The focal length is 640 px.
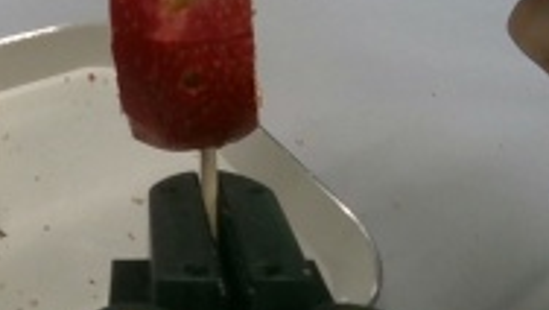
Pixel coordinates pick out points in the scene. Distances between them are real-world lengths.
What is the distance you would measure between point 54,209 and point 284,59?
14.9cm

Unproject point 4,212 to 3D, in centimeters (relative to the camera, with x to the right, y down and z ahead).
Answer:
(-8.4, 1.7, 18.5)

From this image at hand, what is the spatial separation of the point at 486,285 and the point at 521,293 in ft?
0.04

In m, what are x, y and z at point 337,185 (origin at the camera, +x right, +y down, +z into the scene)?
(0.023, 0.012, 0.256)

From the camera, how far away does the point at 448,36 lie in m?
0.38

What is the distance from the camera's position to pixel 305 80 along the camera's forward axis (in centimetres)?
30.1

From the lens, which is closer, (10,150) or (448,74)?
(10,150)

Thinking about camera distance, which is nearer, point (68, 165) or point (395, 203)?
point (68, 165)

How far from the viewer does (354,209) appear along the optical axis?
0.25m

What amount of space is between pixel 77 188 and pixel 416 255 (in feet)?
0.41

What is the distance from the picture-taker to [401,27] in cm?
36.9

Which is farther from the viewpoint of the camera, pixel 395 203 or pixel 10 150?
pixel 395 203

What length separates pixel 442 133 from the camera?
1.007ft

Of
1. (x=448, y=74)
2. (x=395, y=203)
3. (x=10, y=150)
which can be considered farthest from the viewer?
(x=448, y=74)

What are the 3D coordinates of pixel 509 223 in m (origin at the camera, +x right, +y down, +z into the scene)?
(0.091, 0.028, 0.275)

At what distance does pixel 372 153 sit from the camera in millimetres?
278

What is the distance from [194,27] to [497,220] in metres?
0.23

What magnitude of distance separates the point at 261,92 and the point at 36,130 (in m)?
0.10

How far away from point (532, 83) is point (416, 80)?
0.244 feet

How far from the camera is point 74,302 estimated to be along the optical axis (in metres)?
0.17

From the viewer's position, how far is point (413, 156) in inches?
11.30

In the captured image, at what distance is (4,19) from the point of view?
0.844ft

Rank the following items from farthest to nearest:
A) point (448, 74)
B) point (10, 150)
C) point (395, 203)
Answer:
point (448, 74), point (395, 203), point (10, 150)
